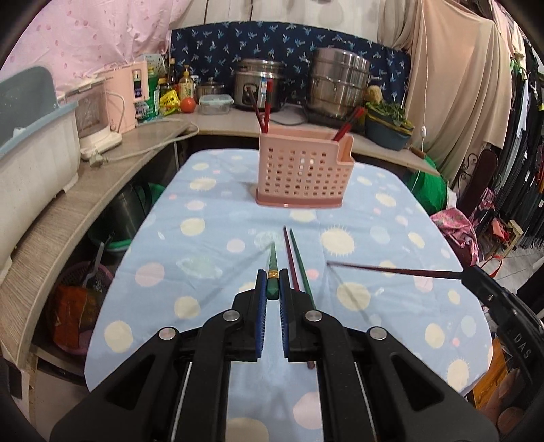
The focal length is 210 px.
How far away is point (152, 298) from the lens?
0.239 metres

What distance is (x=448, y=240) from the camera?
820mm

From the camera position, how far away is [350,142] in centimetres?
38.9

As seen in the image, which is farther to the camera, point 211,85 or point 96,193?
point 211,85

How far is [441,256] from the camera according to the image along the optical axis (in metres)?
0.346

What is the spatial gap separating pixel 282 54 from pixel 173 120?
0.745 meters

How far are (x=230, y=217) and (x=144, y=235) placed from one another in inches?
6.45

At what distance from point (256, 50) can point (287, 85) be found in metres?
0.290

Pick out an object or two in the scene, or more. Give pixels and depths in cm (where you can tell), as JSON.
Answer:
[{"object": "maroon chopstick", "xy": [291, 257], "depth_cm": 32.4}, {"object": "dish bin", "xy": [31, 153]}, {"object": "counter", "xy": [119, 160], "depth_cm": 38.7}, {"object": "pink perforated utensil holder", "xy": [301, 172], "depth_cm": 37.2}, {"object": "green chopstick", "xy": [273, 264]}, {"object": "pink appliance", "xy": [128, 95], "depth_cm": 48.2}]

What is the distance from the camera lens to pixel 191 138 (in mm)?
708

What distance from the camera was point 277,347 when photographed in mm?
215

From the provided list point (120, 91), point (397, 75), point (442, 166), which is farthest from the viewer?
point (442, 166)

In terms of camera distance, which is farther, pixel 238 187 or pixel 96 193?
pixel 238 187

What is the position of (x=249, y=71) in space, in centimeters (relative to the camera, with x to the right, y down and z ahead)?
(-10.3, -66.9, 76.1)

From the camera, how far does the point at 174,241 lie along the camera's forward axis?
1.054 ft

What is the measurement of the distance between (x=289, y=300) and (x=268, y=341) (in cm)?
17.1

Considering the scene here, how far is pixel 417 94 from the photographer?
0.836 metres

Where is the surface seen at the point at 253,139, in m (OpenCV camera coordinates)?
(-0.065, -0.278, 0.682)
